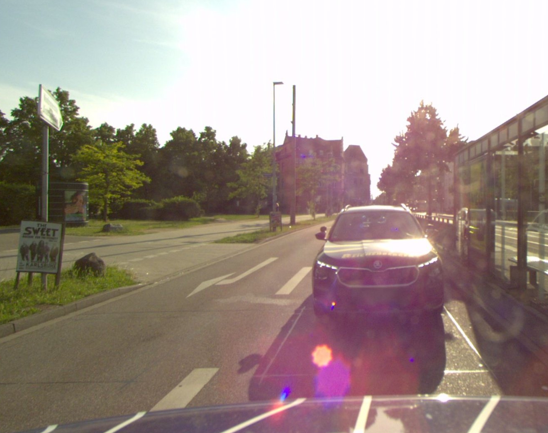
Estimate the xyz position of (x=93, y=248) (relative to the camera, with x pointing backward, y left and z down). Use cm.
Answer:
(-1513, 584, 110)

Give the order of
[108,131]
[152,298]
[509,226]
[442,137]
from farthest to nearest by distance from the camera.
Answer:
[108,131] → [509,226] → [442,137] → [152,298]

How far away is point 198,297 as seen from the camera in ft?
25.8

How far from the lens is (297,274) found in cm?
935

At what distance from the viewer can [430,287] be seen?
4422 millimetres

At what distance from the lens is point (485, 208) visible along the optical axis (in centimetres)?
593

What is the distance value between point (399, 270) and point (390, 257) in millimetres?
354

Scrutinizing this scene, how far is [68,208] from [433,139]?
20.5 meters

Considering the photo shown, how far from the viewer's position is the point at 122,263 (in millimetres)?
12018

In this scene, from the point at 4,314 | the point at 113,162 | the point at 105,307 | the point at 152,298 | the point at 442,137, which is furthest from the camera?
the point at 113,162

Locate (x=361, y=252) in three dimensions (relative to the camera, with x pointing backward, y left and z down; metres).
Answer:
(-5.12, -1.27, 0.51)

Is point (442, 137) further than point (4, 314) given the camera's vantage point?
Yes

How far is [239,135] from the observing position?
64.8m

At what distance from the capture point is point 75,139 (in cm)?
4570

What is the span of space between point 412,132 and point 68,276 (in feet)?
41.8

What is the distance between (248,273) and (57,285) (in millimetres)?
3796

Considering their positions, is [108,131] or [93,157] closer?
[93,157]

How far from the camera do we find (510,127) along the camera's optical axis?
5.73m

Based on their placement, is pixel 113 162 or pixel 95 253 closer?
pixel 95 253

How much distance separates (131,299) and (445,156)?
505 inches

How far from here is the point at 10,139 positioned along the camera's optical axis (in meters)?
48.2

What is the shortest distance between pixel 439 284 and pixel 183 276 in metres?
7.15

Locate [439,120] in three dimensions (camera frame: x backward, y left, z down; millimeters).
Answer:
(-15522, -7434, -4284)
